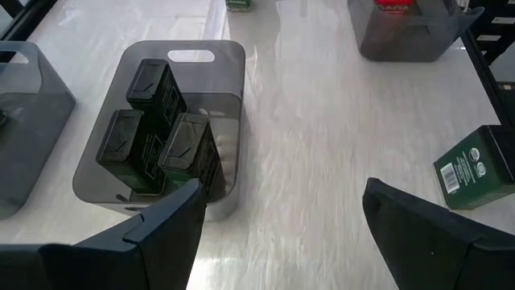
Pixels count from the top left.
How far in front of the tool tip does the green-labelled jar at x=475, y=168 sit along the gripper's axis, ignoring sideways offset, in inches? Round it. 5 in in the pointing direction.
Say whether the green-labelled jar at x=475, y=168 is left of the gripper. nope
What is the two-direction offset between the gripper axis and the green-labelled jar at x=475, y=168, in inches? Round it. You'd move 8 in right and 2 in down.
